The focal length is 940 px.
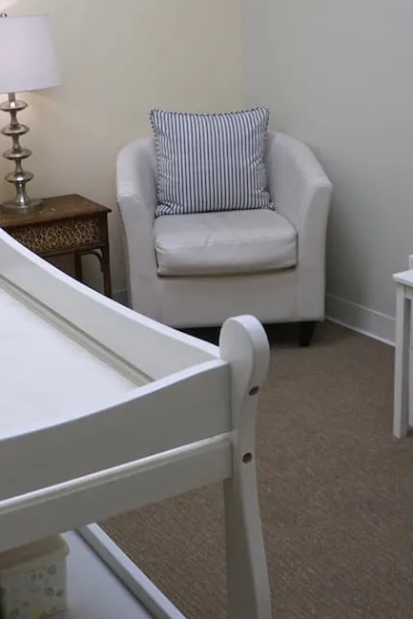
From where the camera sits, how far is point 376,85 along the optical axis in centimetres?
349

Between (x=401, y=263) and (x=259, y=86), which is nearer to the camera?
(x=401, y=263)

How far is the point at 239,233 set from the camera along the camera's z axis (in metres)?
3.51

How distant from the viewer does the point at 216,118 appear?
385 centimetres

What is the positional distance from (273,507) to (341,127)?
1715 mm

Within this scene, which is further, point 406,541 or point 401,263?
point 401,263

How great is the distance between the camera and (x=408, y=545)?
2431mm

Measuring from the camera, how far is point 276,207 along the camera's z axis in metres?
3.89

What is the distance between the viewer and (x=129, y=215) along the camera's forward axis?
3.49 metres

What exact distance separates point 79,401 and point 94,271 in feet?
9.31

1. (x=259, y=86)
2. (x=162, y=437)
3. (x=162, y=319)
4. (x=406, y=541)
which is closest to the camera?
(x=162, y=437)

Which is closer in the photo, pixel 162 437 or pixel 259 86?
pixel 162 437

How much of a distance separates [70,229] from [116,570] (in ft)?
6.87

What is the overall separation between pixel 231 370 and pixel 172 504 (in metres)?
1.51

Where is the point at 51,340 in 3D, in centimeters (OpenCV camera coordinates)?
(-27, 5, 163)

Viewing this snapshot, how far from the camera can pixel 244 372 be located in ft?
3.99

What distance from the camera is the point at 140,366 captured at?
4.71 feet

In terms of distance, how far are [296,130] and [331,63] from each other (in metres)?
0.39

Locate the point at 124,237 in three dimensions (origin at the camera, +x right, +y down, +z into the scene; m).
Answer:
(-0.33, -0.29, 3.75)

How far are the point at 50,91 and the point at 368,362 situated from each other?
172 centimetres

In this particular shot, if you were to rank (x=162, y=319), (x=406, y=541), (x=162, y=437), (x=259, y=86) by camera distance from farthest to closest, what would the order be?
(x=259, y=86) → (x=162, y=319) → (x=406, y=541) → (x=162, y=437)

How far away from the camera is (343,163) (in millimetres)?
3754

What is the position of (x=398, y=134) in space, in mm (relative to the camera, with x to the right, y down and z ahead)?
(702, -644, 3438)
